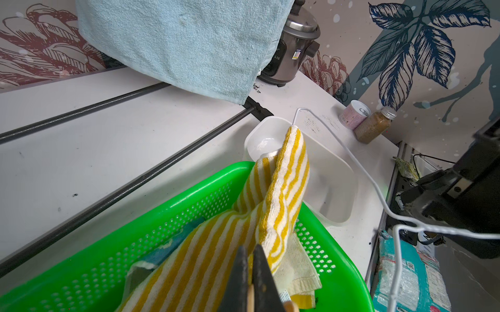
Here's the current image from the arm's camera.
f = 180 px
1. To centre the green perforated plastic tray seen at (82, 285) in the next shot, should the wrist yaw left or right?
left
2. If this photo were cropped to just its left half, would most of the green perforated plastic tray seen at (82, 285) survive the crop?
yes
